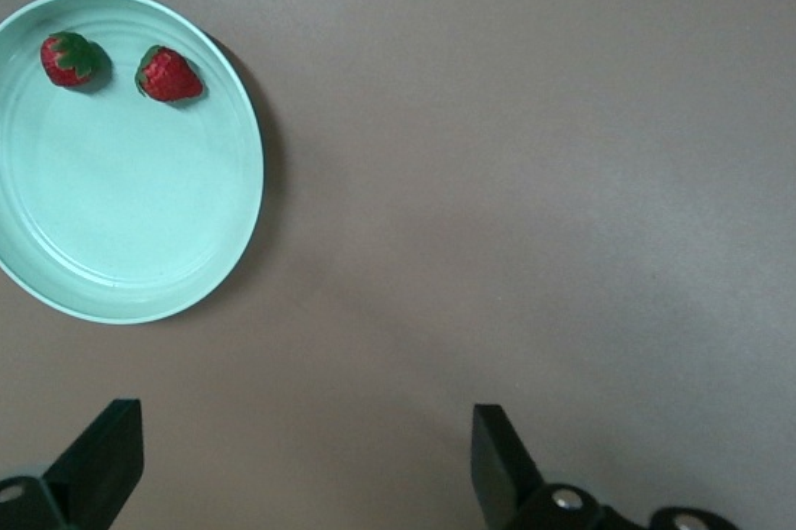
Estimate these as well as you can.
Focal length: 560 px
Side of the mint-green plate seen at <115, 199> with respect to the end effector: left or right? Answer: left
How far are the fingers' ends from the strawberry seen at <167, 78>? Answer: 22.5 cm
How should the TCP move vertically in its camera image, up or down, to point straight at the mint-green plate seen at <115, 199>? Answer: up
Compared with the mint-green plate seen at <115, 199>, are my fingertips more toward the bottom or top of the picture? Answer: bottom
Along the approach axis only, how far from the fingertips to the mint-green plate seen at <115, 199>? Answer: 19.9 cm
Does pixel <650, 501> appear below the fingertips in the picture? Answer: yes
